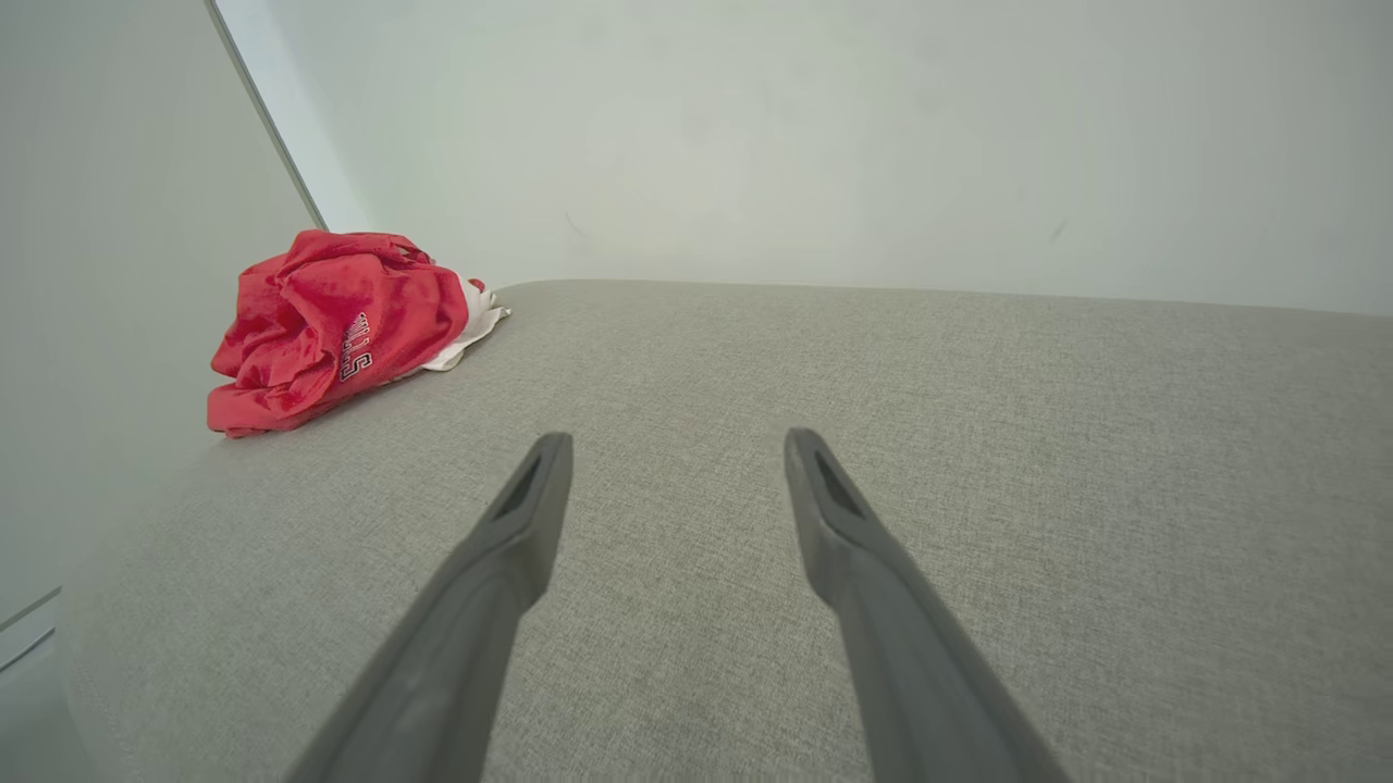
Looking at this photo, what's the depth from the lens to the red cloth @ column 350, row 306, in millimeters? 405mm
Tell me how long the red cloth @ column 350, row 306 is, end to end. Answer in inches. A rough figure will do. 9in
